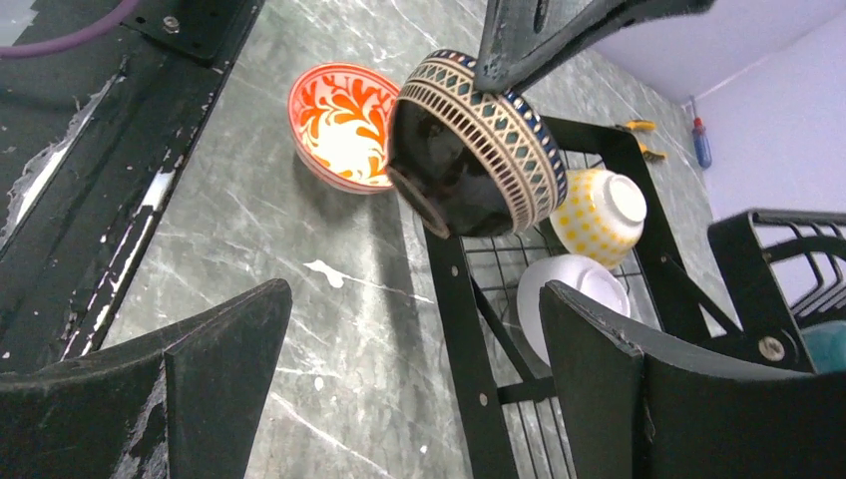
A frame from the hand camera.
In the left-right direction, the white bowl at (571, 268) is displaced from the claw by 12.8 centimetres to the right.
I need to move sideways to line up with the yellow-dotted bowl at (598, 219), and the move is 17.2 centimetres to the right.
Only counting the approach direction, the yellow-dotted bowl at (598, 219) is forward of the fingertip plane by 21.1 centimetres.
